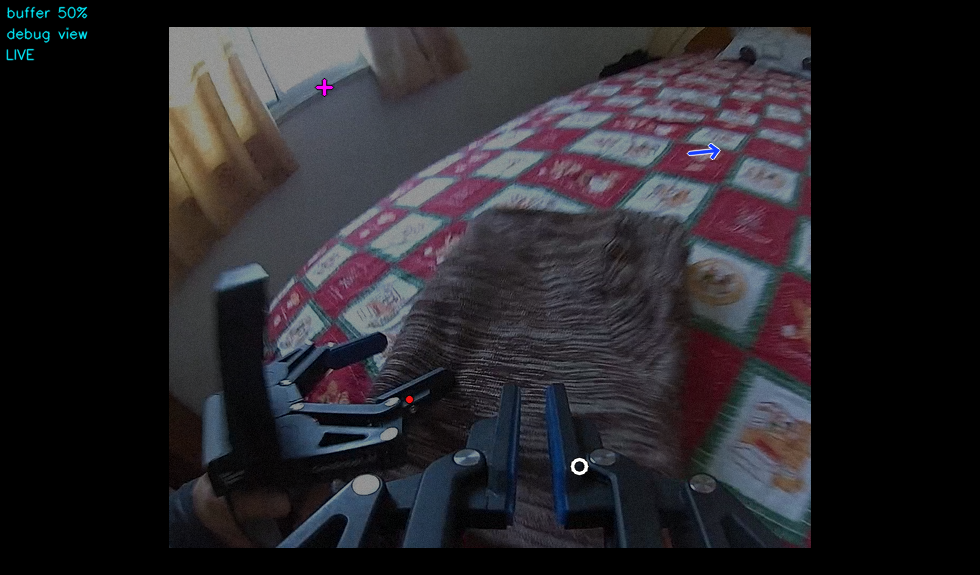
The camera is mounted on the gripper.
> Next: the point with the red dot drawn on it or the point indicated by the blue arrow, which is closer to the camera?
Between the point with the red dot drawn on it and the point indicated by the blue arrow, the one that comes first in depth is the point with the red dot drawn on it.
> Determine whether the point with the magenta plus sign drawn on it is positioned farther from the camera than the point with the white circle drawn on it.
yes
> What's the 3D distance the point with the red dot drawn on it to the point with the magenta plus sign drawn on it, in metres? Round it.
The distance from the point with the red dot drawn on it to the point with the magenta plus sign drawn on it is 1.36 metres.
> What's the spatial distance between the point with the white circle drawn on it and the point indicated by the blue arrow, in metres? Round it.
As the crow flies, the point with the white circle drawn on it to the point indicated by the blue arrow is 0.44 metres.
